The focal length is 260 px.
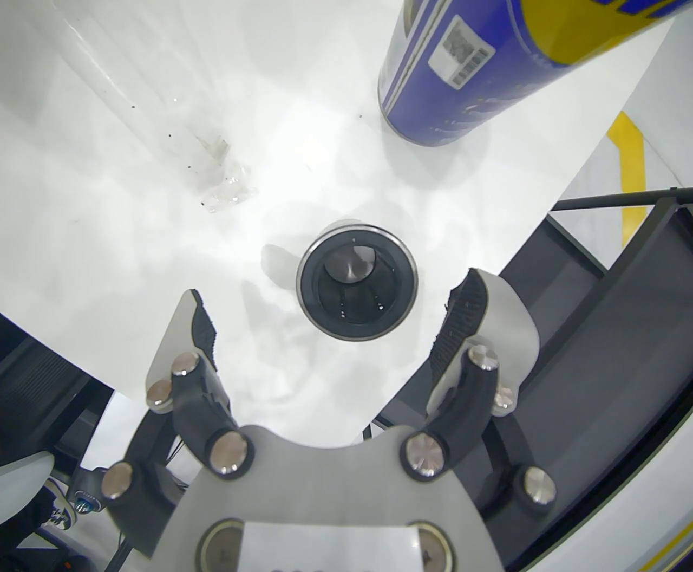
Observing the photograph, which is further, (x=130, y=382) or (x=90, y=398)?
(x=90, y=398)

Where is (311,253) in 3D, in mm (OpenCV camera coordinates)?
(-11, -9, 105)

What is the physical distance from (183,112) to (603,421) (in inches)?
29.99

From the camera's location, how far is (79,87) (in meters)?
0.153

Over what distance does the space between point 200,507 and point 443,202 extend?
0.178 meters

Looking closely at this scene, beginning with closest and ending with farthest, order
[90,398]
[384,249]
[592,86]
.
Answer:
[384,249], [592,86], [90,398]

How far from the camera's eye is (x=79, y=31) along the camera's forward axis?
14.4cm

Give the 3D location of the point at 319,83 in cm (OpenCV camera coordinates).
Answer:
(-1.0, -11.5, 15.1)

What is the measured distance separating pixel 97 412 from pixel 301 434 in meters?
0.583

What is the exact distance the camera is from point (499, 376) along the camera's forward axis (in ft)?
0.253

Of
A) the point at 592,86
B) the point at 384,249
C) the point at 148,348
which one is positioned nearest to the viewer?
the point at 384,249

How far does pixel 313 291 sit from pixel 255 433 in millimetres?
58

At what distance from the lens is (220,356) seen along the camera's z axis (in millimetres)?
196

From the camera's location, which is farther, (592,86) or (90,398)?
(90,398)

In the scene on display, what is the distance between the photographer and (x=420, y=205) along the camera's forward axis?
0.166 metres

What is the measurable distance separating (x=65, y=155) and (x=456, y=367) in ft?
0.863

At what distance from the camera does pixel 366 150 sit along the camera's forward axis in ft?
0.523

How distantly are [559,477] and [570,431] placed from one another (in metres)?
0.098

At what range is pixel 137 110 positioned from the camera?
156 millimetres

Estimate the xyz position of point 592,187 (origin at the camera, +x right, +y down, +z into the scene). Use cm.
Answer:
(84.1, -28.6, 77.7)

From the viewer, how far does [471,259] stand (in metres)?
0.173

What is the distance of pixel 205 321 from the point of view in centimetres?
10.5

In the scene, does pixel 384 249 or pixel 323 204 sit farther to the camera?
pixel 323 204
